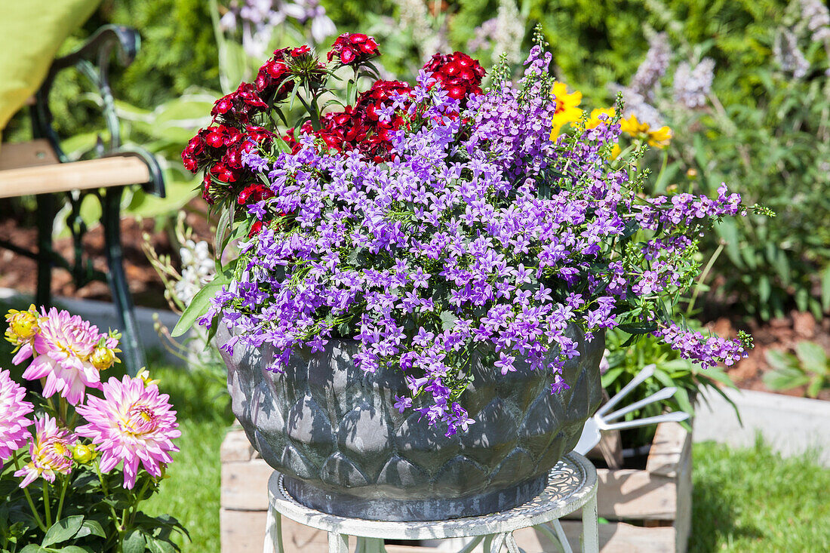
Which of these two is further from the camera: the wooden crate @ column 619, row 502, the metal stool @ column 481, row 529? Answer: wooden crate
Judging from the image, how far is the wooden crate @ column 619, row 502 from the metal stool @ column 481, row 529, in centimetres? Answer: 39.1
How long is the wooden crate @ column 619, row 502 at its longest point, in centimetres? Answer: 56.4
